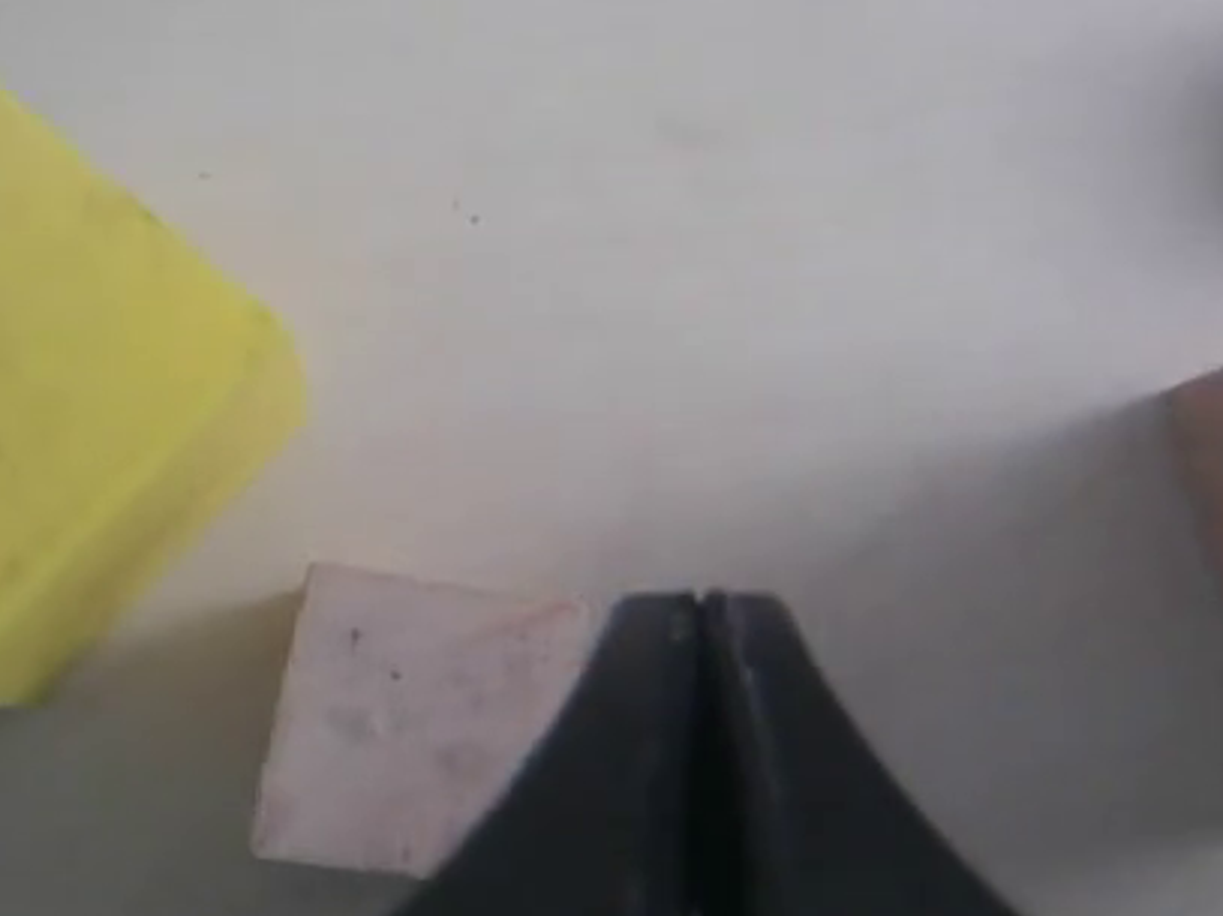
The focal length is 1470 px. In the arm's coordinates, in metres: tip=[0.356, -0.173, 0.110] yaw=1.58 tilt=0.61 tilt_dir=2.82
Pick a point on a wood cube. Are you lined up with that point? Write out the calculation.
Wood cube: pixel (425, 692)
Where the gripper would land if lowered straight down: (559, 676)
Offset right in the image ~ -0.019 m
Offset up in the image ~ -0.002 m
Image right, in the arm's axes = (cos(yaw), sin(yaw)) = (cos(1.58), sin(1.58)) = (-0.009, 1.000)
Image up, in the arm's axes = (-sin(yaw), cos(yaw)) = (-1.000, -0.009)
Move = offset right * image right + offset up * image up = -0.019 * (-0.009, 1.000) + (-0.002) * (-1.000, -0.009) = (0.002, -0.019) m
Goal = tip + move = (0.356, -0.173) + (0.002, -0.019) = (0.358, -0.192) m
Length of the move = sqrt(0.002**2 + (-0.019)**2) = 0.019 m
Lined up (within 0.02 m)? 0.019 < 0.02, so yes
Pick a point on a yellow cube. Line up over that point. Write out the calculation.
Yellow cube: pixel (13, 391)
Where the gripper would land if lowered straight down: (559, 676)
Offset right in the image ~ -0.071 m
Offset up in the image ~ 0.035 m
Image right, in the arm's axes = (cos(yaw), sin(yaw)) = (cos(1.58), sin(1.58)) = (-0.009, 1.000)
Image up, in the arm's axes = (-sin(yaw), cos(yaw)) = (-1.000, -0.009)
Move = offset right * image right + offset up * image up = -0.071 * (-0.009, 1.000) + 0.035 * (-1.000, -0.009) = (-0.034, -0.071) m
Goal = tip + move = (0.356, -0.173) + (-0.034, -0.071) = (0.322, -0.244) m
Length of the move = sqrt((-0.034)**2 + (-0.071)**2) = 0.079 m
Lined up already (within 0.02 m)? 0.079 >= 0.02, so no
